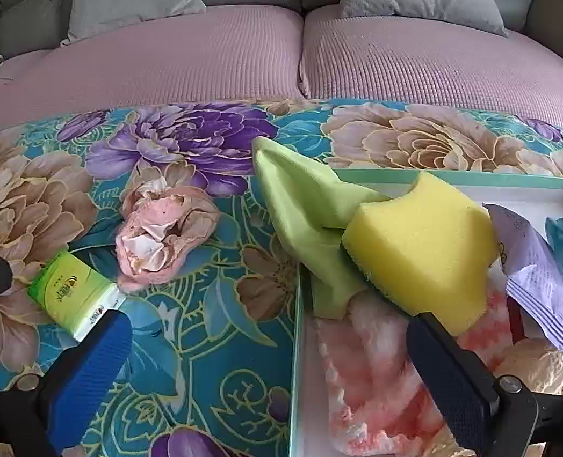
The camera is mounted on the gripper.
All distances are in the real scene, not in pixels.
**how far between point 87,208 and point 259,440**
Around 23.2 cm

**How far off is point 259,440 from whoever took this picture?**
Around 15.1 cm

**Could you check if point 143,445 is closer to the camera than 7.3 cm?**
No

